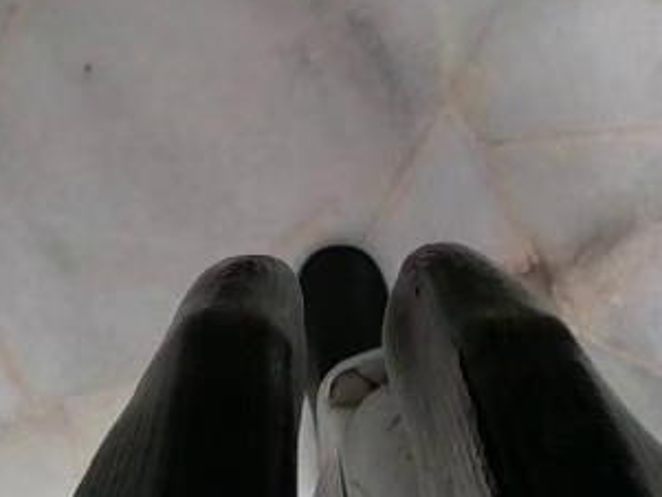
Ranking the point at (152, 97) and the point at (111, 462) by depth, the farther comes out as the point at (152, 97).
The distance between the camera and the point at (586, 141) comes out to 26 in.
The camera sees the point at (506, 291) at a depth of 3 in.
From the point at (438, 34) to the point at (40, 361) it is 15 in.
